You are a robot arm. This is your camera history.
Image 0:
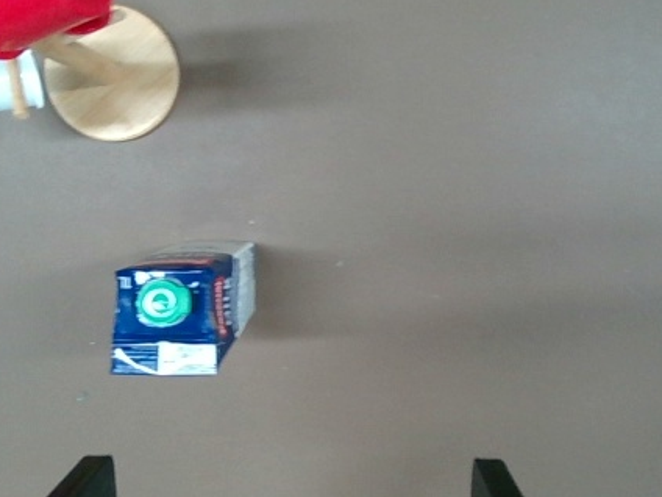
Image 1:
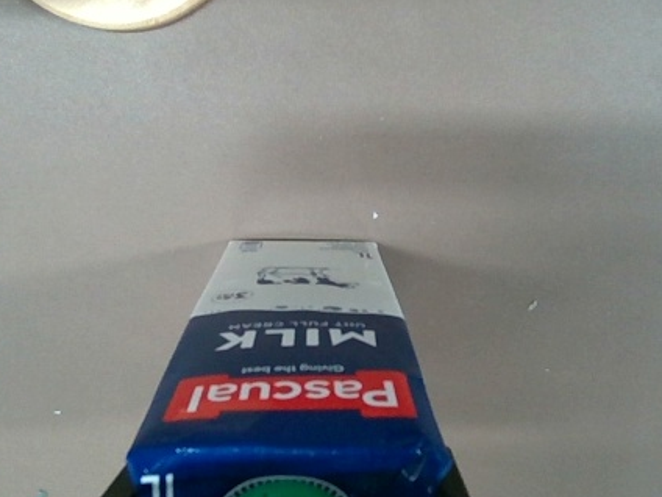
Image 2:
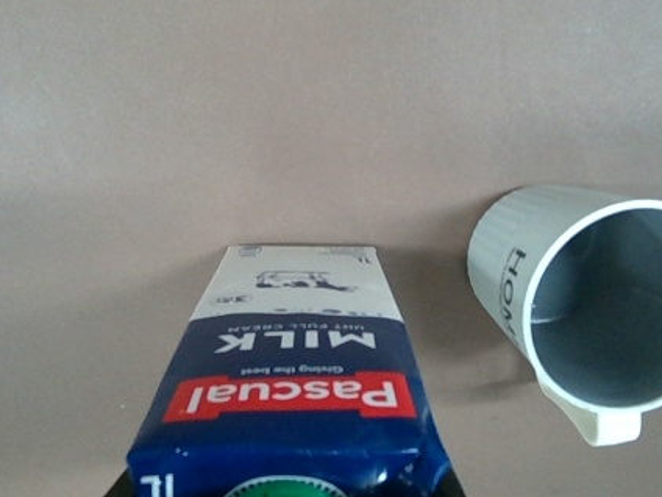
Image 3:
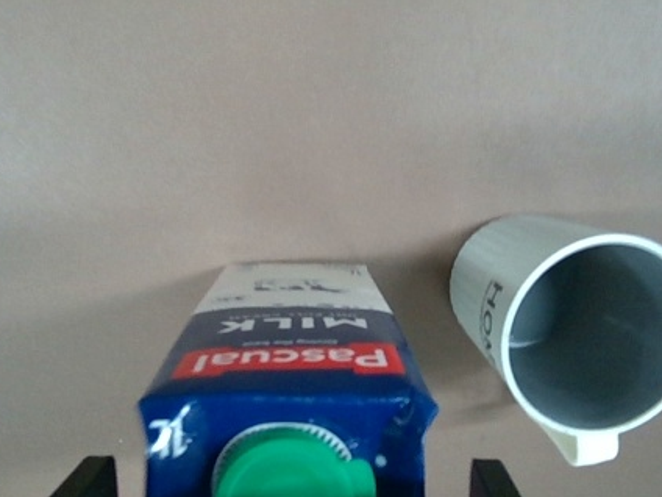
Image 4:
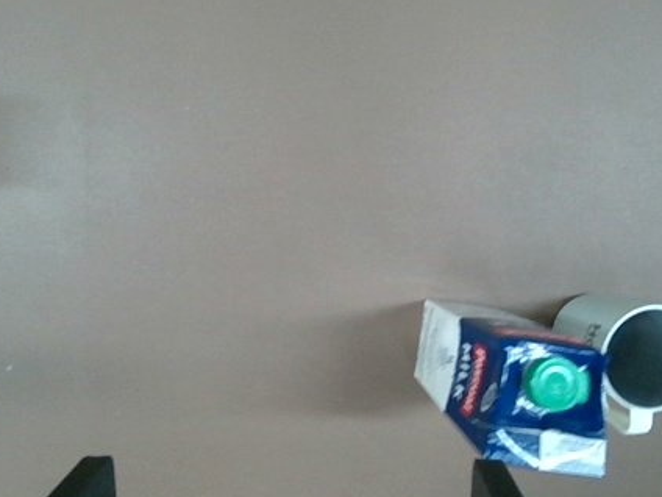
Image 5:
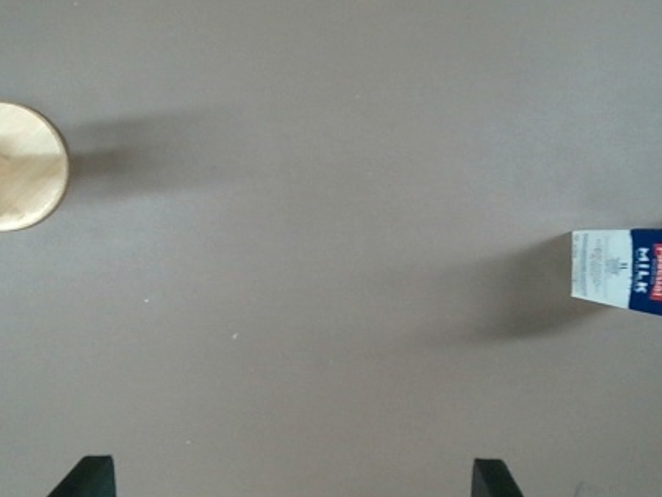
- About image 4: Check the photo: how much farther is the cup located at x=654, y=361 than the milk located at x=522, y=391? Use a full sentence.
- Measured from the camera, the cup located at x=654, y=361 sits behind the milk located at x=522, y=391 by 6.1 in.
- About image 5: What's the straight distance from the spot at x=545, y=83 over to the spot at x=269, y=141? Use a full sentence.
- The segment joining the spot at x=545, y=83 and the spot at x=269, y=141 has a length of 11.6 in.
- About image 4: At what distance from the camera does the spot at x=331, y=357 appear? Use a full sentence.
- The distance between the lens and the spot at x=331, y=357 is 21.2 in.
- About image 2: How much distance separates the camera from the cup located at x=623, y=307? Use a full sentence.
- Seen from the camera, the cup located at x=623, y=307 lies at a depth of 11.3 in.
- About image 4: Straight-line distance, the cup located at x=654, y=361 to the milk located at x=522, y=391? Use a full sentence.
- As the crow flies, the cup located at x=654, y=361 to the milk located at x=522, y=391 is 8.8 in.
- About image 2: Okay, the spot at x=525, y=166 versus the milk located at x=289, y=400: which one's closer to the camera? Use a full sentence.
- Between the milk located at x=289, y=400 and the spot at x=525, y=166, the nearer to the camera turns out to be the milk located at x=289, y=400.
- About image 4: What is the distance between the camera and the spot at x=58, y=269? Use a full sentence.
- Measured from the camera, the spot at x=58, y=269 is 20.5 in away.
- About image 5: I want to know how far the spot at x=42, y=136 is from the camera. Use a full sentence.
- The distance between the lens and the spot at x=42, y=136 is 23.4 in.
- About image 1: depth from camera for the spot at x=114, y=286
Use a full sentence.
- The spot at x=114, y=286 appears at a camera distance of 12.4 in.
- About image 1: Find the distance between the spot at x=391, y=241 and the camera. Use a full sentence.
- The camera sees the spot at x=391, y=241 at a depth of 12.2 in.
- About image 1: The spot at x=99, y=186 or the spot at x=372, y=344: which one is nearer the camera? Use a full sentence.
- Measured from the camera, the closer of the spot at x=99, y=186 and the spot at x=372, y=344 is the spot at x=372, y=344.
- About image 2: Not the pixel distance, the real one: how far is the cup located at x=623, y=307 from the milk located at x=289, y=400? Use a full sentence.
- Measured in 3D, the distance from the cup located at x=623, y=307 to the milk located at x=289, y=400 is 8.4 in.
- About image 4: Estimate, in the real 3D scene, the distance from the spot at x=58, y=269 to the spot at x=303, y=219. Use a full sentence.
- A straight line from the spot at x=58, y=269 to the spot at x=303, y=219 would be 8.5 in long.
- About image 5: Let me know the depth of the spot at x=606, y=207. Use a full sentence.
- The depth of the spot at x=606, y=207 is 25.2 in.
